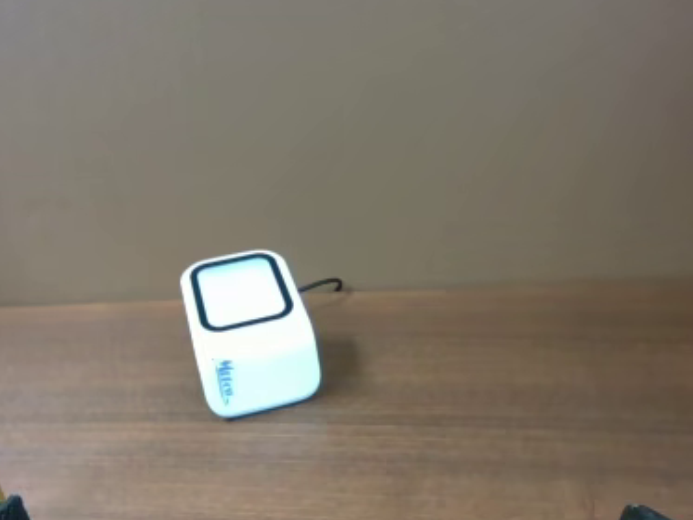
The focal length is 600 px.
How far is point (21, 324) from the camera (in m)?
0.668
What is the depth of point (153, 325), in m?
0.621
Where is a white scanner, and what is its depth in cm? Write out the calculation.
Location: (246, 311)
Edge pixels: (194, 343), (309, 320)
Apparent span = sqrt((309 - 194)^2 + (343 - 320)^2) = 117 px
True span ≈ 8.6 cm
Depth = focal length * true span / apparent span = 600 * 8.6 / 117 = 44.1 cm
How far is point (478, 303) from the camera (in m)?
0.577
